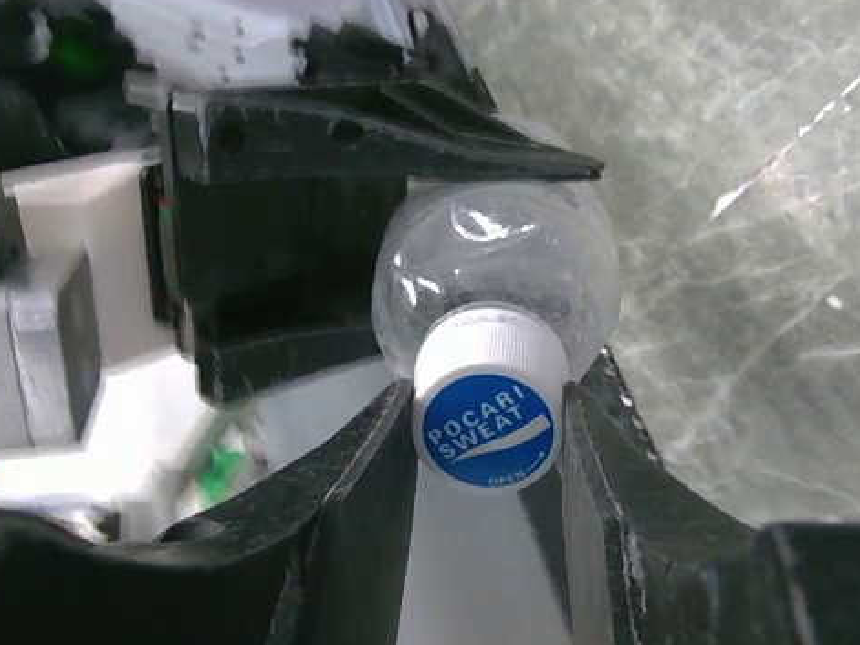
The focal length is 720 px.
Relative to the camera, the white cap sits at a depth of 13.7 centimeters.
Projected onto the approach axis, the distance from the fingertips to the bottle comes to 1.0 centimeters.
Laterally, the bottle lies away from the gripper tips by 0.6 centimeters left.
